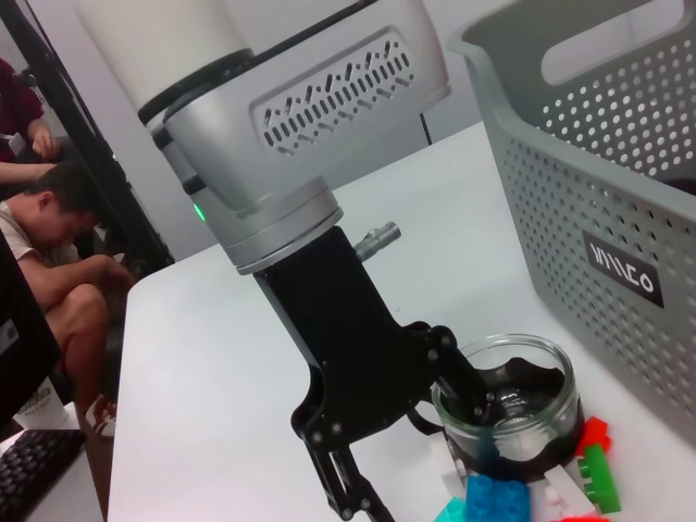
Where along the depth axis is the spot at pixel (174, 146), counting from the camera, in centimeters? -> 27.2
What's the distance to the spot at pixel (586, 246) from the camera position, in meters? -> 0.333
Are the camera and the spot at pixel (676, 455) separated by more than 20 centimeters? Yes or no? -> yes
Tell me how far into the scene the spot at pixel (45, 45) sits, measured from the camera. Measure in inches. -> 40.8
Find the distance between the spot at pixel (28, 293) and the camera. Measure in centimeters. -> 88.0
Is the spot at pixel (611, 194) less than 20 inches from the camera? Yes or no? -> yes
